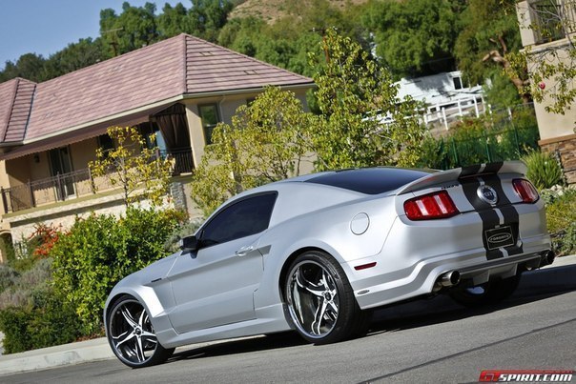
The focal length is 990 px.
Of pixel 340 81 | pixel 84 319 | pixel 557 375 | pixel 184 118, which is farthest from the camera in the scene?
pixel 184 118

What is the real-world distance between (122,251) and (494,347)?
871cm

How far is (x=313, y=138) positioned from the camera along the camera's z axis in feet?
59.0

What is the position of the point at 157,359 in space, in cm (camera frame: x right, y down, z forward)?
(-130, 167, 990)

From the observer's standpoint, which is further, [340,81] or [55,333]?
[340,81]

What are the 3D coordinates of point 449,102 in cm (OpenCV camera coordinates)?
(841, -466, 5175)

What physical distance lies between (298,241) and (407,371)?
7.32 feet

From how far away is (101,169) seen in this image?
90.0ft

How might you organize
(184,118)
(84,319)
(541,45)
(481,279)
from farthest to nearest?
(184,118)
(541,45)
(84,319)
(481,279)

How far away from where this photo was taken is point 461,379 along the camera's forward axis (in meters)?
5.71

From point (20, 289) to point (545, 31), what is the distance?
40.2ft

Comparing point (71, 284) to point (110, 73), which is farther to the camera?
point (110, 73)

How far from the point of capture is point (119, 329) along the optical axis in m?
10.2

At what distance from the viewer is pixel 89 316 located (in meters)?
14.4

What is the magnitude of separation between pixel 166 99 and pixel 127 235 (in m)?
22.0

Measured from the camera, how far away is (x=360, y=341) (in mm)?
8164

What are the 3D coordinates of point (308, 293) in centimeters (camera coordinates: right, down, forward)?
(17, 85, 830)

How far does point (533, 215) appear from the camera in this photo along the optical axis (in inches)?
336

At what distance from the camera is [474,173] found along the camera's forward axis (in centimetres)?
830

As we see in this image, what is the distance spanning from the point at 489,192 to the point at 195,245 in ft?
9.13

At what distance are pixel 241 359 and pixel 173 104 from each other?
2788cm

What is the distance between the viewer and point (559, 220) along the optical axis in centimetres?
1373

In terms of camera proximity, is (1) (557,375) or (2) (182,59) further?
(2) (182,59)
